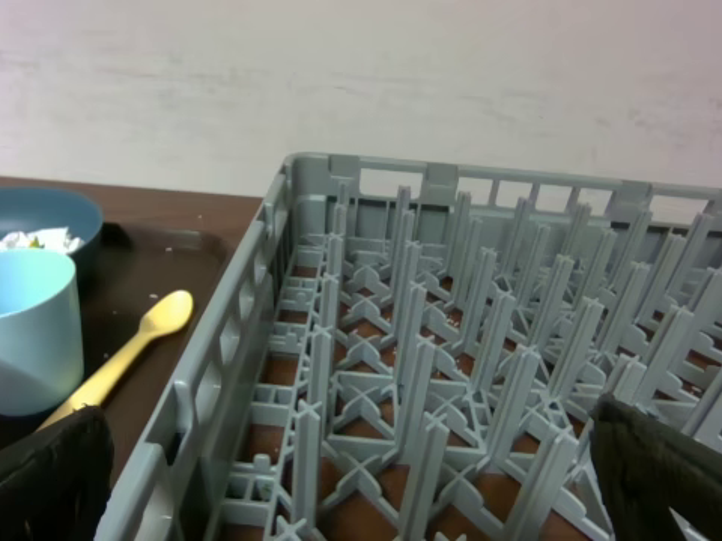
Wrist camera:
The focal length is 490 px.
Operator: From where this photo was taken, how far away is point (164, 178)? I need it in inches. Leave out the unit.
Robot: 24.1
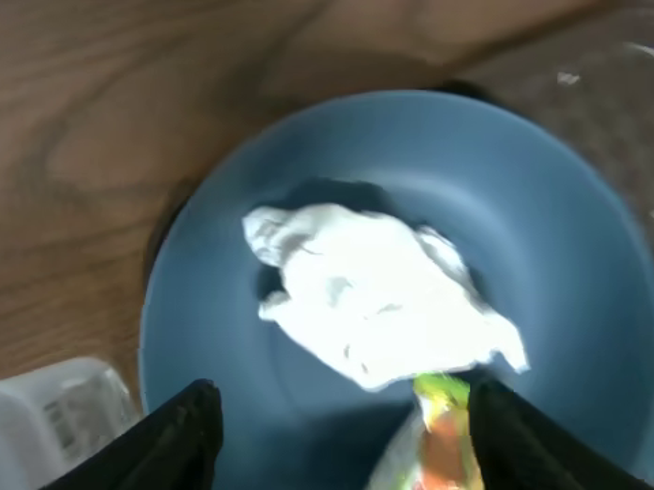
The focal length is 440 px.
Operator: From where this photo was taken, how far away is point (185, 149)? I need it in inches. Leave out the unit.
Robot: 8.9
